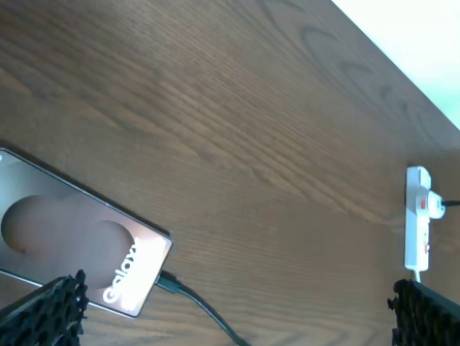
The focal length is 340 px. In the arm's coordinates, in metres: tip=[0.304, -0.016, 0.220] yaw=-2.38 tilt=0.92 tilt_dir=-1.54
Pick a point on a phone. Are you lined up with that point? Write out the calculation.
Phone: pixel (28, 224)
Spot straight below the gripper: (56, 258)
Gap right in the image ≈ -0.023 m
Gap up in the image ≈ 0.026 m
Image right, in the arm's axes = (cos(yaw), sin(yaw)) = (cos(-2.38), sin(-2.38)) = (-0.724, -0.690)
Image up, in the arm's axes = (-sin(yaw), cos(yaw)) = (0.690, -0.724)
Move = gap right × image right + gap up × image up = -0.023 × (-0.724, -0.690) + 0.026 × (0.690, -0.724) = (0.035, -0.003) m
New position = tip + move = (0.304, -0.016) + (0.035, -0.003) = (0.339, -0.019) m
Length of the move = √(0.035² + (-0.003)²) = 0.035 m
Lined up (within 0.02 m)? 0.035 ≥ 0.02, so no
